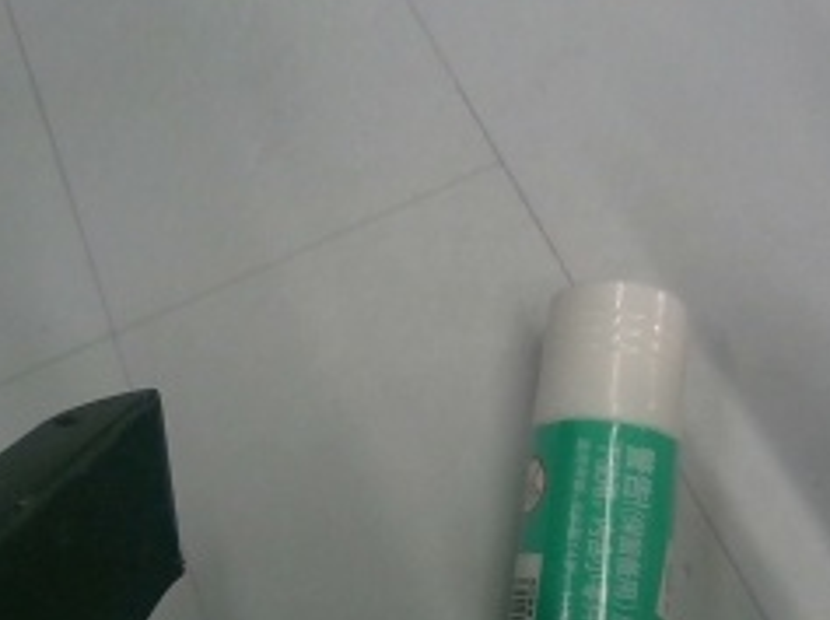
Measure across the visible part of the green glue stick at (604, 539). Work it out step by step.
Real size: about 2.3 cm
Endpoints: (519, 532), (669, 545)
Apparent size = sqrt((669 - 519)^2 + (545 - 532)^2) = 151 px
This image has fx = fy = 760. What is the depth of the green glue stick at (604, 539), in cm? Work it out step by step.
Distance = focal length * real size / apparent size = 760 * 2.3 / 151 = 11.6 cm
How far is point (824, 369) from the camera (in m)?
0.147
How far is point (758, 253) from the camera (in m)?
0.156
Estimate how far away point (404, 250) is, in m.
0.162
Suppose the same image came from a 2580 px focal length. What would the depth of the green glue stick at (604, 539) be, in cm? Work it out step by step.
Distance = focal length * real size / apparent size = 2580 * 2.3 / 151 = 39.3 cm
